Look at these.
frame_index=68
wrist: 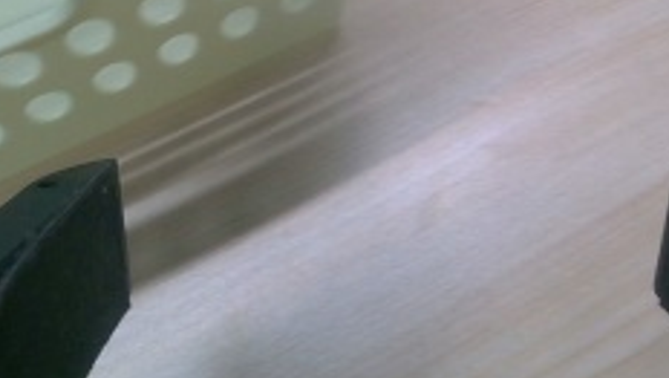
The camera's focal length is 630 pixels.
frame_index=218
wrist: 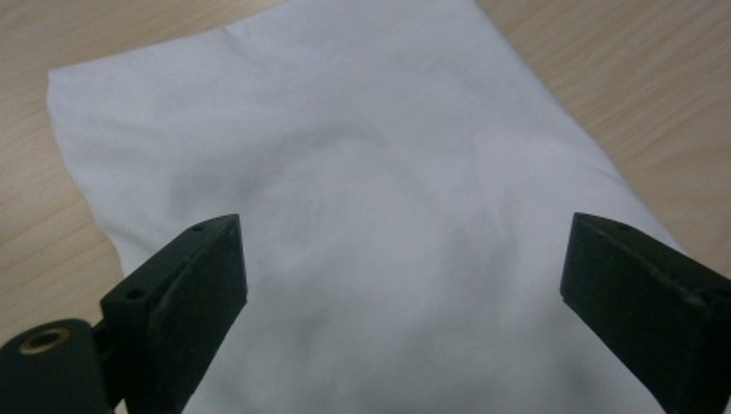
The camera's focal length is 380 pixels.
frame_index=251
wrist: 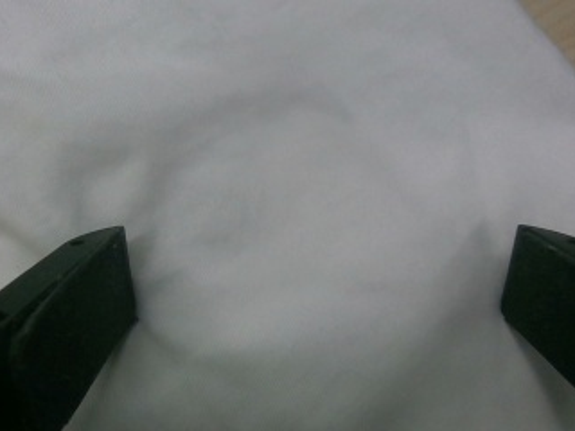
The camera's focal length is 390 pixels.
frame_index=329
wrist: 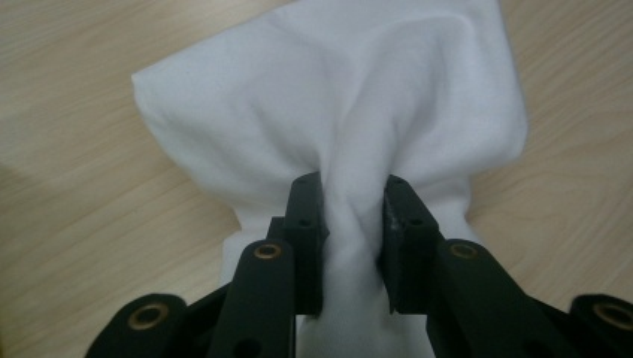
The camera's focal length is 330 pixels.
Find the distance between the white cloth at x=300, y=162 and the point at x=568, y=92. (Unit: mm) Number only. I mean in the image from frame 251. 83
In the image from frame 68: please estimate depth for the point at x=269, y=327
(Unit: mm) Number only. 139
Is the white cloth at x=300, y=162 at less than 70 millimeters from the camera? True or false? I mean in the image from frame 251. False.
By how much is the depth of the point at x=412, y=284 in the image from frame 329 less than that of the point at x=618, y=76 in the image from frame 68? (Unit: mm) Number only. 83
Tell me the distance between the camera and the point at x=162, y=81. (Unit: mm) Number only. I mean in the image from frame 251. 112
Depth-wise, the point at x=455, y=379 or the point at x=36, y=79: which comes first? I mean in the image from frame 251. point at x=455, y=379
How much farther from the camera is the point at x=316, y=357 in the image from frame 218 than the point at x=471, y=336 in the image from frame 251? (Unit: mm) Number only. 35
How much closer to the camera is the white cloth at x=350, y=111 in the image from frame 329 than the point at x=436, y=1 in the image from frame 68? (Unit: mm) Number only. 53
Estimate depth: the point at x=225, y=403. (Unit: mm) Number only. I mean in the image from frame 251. 80
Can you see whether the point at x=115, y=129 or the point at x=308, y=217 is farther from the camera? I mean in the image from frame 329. point at x=115, y=129
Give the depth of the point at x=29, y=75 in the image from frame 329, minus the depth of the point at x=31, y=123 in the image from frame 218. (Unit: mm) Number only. 38
